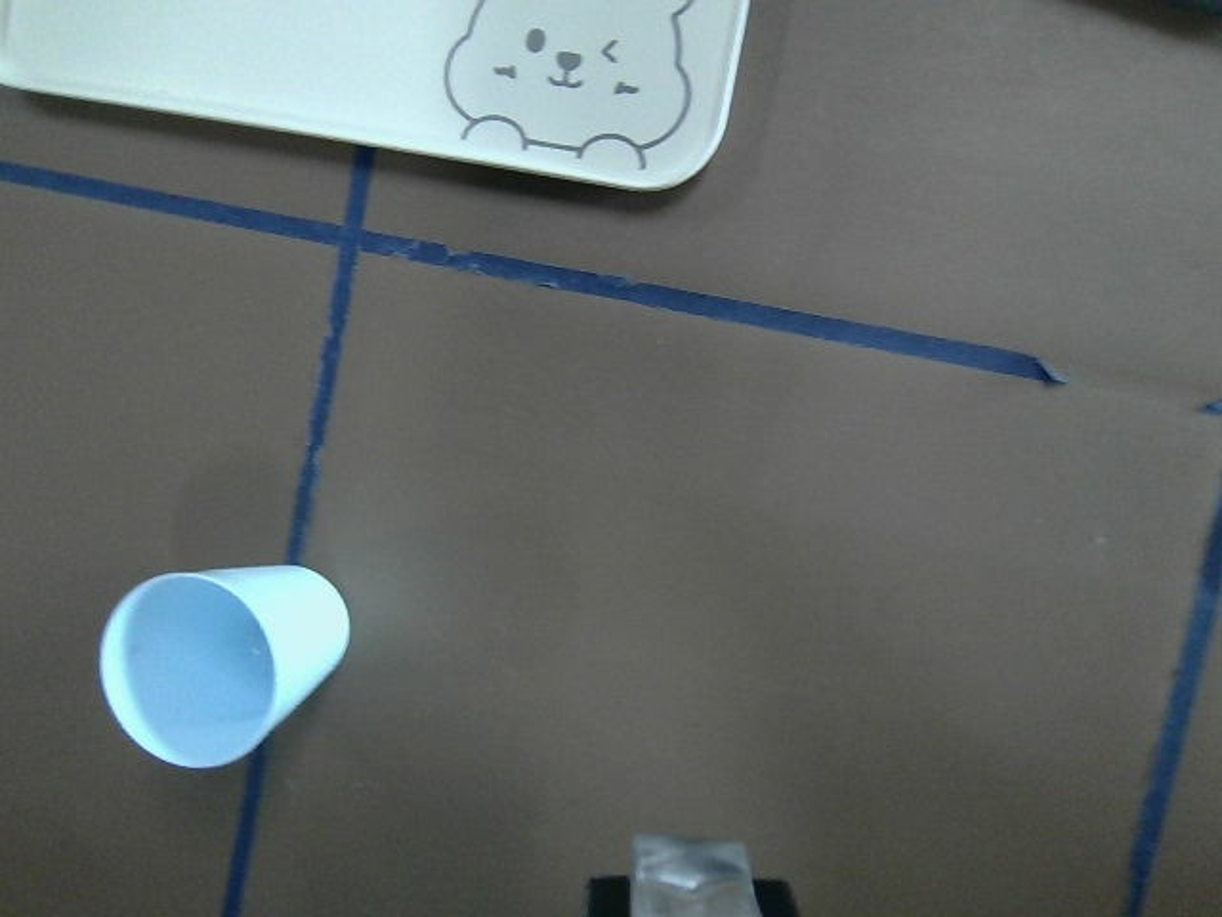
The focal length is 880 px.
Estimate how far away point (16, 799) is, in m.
0.456
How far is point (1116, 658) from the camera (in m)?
0.366
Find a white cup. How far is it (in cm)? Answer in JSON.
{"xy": [214, 654], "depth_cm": 40.7}
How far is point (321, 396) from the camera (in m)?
0.420
